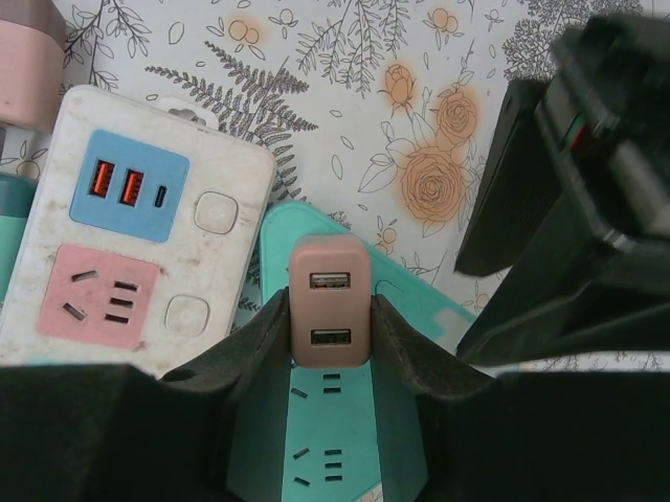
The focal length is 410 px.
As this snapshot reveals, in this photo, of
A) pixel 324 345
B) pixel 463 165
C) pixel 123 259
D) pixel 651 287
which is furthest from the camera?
pixel 463 165

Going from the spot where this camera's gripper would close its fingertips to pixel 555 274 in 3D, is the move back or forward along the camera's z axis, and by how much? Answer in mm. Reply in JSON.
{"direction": "back", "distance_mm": 54}

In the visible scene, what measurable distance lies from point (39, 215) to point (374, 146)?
149mm

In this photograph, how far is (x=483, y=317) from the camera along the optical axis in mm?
131

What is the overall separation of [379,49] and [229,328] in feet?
0.51

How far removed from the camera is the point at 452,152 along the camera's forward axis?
232 mm

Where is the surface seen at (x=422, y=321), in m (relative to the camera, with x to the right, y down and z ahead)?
(0.038, 0.032, 0.182)

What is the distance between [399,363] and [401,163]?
156mm

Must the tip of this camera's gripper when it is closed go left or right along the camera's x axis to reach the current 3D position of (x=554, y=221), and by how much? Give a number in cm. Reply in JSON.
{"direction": "right", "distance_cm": 5.3}

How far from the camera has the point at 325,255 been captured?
0.412 feet

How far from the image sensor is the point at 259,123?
19.3cm

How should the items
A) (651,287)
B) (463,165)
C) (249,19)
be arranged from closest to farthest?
(651,287), (249,19), (463,165)

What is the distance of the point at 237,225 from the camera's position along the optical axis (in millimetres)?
164

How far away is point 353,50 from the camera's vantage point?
0.674 ft

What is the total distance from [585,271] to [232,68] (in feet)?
0.54

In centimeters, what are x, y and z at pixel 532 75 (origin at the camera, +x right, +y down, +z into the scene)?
(11.8, -10.5, 24.7)

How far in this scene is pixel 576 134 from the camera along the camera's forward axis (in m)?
0.10

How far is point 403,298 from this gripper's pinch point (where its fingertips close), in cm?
4.2

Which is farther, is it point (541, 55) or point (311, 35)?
point (541, 55)

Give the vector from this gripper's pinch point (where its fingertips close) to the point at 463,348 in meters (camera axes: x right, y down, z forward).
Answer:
(0.046, 0.015, -0.006)

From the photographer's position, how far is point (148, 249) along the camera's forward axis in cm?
15.4

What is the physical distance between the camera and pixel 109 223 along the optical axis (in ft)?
0.49

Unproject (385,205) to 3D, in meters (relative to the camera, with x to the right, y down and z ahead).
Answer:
(0.026, -0.023, 0.220)

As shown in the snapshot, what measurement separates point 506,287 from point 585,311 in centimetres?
2.1

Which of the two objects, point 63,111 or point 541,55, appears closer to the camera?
point 63,111

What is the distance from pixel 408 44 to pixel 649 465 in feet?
0.73

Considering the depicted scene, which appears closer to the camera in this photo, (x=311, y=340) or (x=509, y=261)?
(x=311, y=340)
